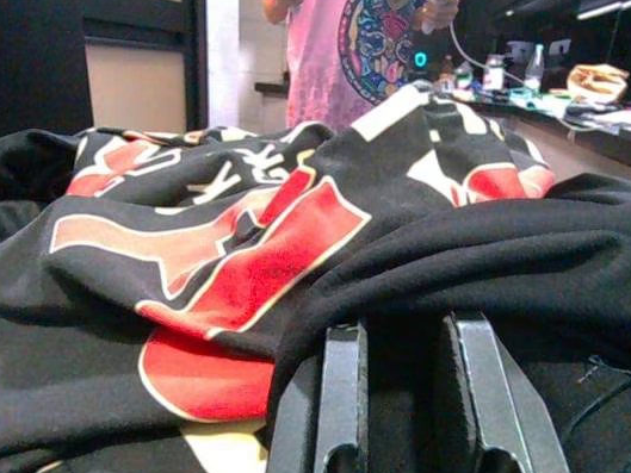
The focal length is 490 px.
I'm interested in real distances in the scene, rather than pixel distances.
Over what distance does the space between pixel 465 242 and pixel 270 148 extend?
15.9 cm

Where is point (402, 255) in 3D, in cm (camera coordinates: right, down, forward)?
(1.6, 0.4, 9.1)

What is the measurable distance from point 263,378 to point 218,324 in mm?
17

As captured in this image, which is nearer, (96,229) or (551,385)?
(551,385)

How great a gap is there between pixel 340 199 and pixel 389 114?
4.0 centimetres

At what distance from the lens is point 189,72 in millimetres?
965

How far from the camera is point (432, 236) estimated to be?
0.09 m

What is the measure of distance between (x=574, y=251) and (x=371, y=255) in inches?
1.51

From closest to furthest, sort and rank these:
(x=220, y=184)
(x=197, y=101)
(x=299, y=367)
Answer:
(x=299, y=367) → (x=220, y=184) → (x=197, y=101)

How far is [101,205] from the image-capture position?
169mm

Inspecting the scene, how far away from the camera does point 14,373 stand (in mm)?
124

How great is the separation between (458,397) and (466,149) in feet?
0.30

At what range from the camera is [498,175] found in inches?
5.39

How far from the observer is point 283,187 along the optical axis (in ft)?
0.47

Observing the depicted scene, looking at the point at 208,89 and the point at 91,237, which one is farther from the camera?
the point at 208,89

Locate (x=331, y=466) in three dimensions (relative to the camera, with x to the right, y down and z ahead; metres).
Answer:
(0.002, 0.031, 0.065)

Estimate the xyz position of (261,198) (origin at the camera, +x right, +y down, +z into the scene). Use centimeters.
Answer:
(-1.8, -1.3, 16.7)

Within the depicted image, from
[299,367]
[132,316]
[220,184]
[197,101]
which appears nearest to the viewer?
[299,367]

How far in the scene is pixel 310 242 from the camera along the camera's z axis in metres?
0.12

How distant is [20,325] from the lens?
0.14 m

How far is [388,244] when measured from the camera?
0.09 meters

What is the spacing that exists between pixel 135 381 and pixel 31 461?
2.4 centimetres

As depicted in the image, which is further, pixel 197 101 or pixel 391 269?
pixel 197 101
